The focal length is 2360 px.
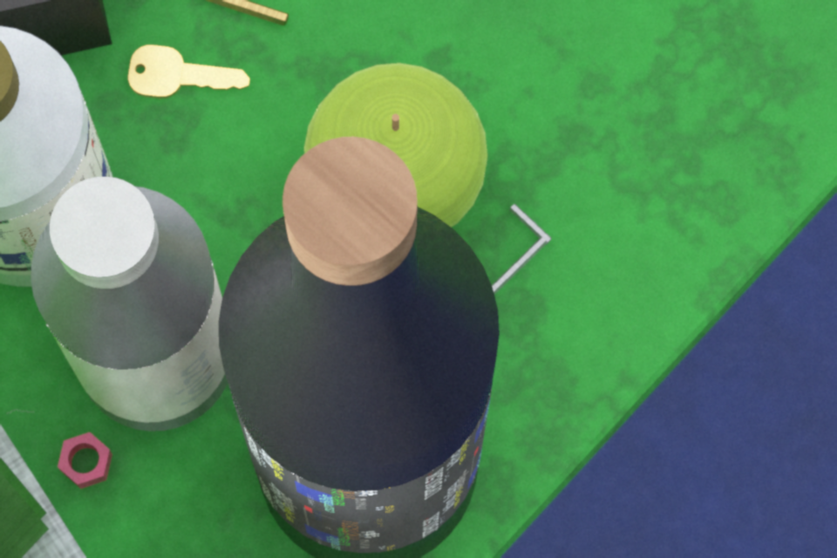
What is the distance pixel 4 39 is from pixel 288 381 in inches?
7.79

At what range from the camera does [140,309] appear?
70.2 centimetres

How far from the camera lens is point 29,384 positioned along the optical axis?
32.42 inches

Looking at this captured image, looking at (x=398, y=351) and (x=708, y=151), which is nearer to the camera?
(x=398, y=351)

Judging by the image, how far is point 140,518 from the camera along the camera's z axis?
31.94 inches

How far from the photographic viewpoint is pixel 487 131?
2.788ft

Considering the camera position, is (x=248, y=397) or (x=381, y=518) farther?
(x=381, y=518)

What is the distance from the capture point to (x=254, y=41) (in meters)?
0.858

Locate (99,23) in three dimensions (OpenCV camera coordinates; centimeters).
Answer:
(-11.3, -9.1, 83.6)

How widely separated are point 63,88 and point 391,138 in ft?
0.365

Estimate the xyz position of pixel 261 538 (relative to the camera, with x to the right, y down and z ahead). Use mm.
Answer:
(-54, 89, 810)

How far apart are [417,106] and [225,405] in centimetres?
12.5

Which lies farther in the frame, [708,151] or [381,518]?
[708,151]

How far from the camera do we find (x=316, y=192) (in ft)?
1.730

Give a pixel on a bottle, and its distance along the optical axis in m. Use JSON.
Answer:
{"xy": [360, 358], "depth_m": 0.591}

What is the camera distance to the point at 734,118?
0.852m

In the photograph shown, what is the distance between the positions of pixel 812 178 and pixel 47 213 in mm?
273

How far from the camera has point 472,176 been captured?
0.801 m
